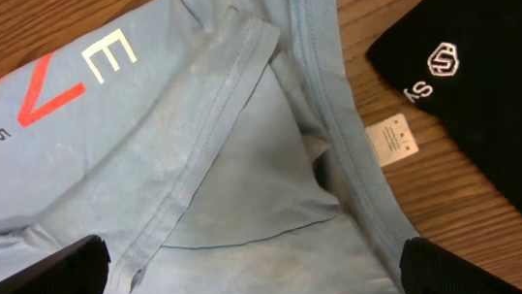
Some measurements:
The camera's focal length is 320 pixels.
**Question:** Holding the gripper in place, would the small white tag need a rightward shift to come in line with it?
**Answer:** No

**Question:** Is the gripper to the right or left of the white logo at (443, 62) in the image?
**Answer:** Left

**Question:** Starting at the small white tag in the picture, would you move down or up to reach the white logo?
**Answer:** Up

